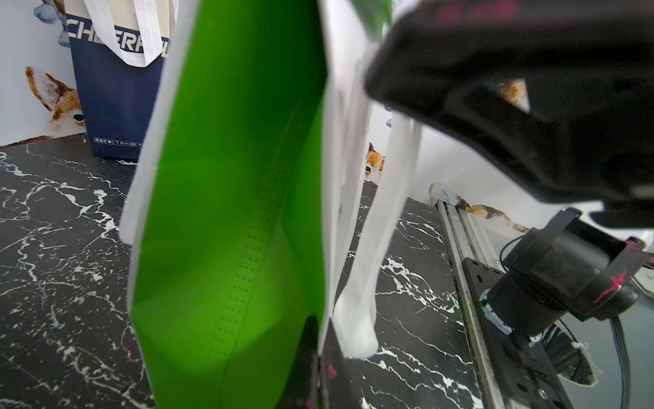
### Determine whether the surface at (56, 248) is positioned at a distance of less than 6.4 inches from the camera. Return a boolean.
False

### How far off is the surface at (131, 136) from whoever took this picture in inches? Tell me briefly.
Its depth is about 14.0 inches.

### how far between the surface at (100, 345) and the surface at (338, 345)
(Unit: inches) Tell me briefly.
About 8.9 inches.

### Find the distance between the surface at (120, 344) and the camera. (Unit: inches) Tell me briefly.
Around 7.5 inches.

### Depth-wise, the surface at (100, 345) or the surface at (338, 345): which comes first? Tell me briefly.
The surface at (338, 345) sits closer.

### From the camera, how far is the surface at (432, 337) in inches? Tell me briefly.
It's 10.6 inches away.

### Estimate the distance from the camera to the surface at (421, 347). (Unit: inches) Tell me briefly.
Around 10.1 inches.

